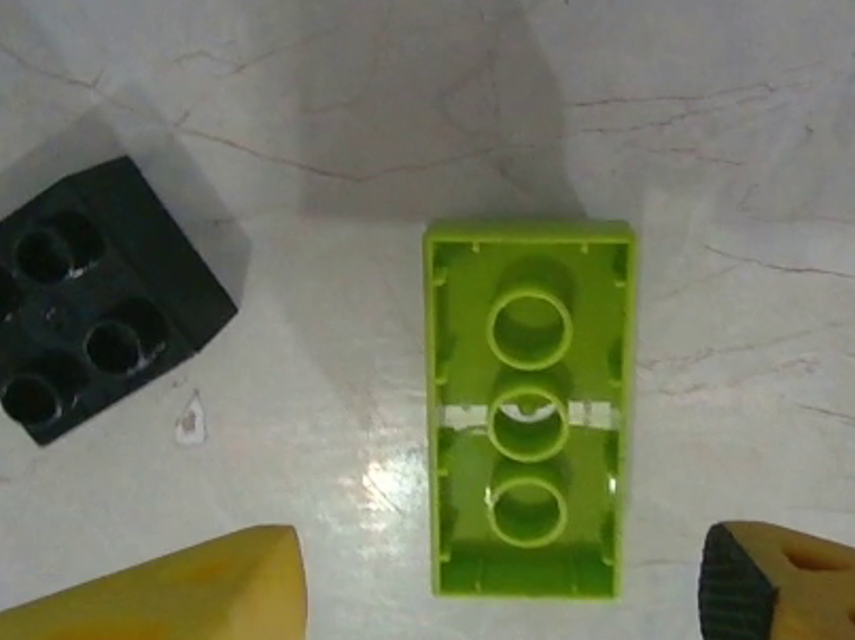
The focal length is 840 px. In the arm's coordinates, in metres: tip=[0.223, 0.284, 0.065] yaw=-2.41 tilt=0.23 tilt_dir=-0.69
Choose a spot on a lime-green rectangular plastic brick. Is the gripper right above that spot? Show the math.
Lime-green rectangular plastic brick: pixel (529, 410)
Where the gripper would land: (511, 415)
Offset right in the picture ≈ 0.003 m
Offset up in the picture ≈ 0.000 m
Picture right, in the arm's axes = (cos(yaw), sin(yaw)) = (cos(-2.41), sin(-2.41)) = (-0.744, -0.668)
Picture up, in the arm's axes = (-sin(yaw), cos(yaw)) = (0.668, -0.744)
Move = offset right × picture right + offset up × picture up = 0.003 × (-0.744, -0.668) + 0.000 × (0.668, -0.744) = (-0.002, -0.002) m
Goal = tip + move = (0.223, 0.284) + (-0.002, -0.002) = (0.221, 0.282) m
Distance to move = √((-0.002)² + (-0.002)²) = 0.003 m
Lined up (within 0.02 m)? 0.003 < 0.02, so yes
